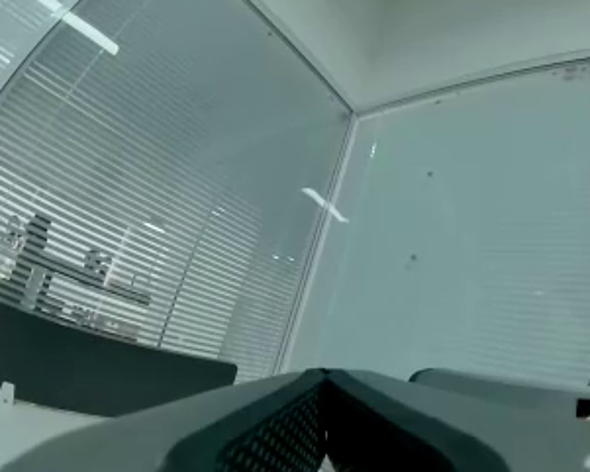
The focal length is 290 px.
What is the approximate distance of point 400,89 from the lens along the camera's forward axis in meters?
1.440

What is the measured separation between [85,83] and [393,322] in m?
1.266

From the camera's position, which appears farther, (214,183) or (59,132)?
(214,183)

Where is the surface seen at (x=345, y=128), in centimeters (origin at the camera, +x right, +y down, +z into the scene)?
(27.8, -60.4, 156.9)

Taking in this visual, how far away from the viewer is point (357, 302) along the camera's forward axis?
1138 mm

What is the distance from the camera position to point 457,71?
1.222 m

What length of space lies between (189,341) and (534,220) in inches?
48.09

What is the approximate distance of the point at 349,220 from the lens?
4.375 feet

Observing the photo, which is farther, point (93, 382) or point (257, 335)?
point (257, 335)

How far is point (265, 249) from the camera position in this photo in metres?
1.206

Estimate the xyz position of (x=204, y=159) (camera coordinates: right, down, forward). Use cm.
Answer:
(-32.2, -26.9, 101.9)

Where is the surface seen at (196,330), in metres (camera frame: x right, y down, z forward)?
(-0.342, 0.326, 0.994)

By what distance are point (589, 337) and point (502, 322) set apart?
254 millimetres

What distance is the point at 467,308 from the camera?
840mm

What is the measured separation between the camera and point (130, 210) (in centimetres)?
85.1

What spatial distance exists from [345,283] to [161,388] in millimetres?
786

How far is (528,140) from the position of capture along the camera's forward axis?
34.29 inches

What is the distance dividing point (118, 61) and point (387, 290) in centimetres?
121.4

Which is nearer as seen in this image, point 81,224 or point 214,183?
point 81,224

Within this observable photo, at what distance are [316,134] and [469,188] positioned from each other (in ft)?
2.525

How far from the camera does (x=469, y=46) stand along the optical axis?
1.227 meters
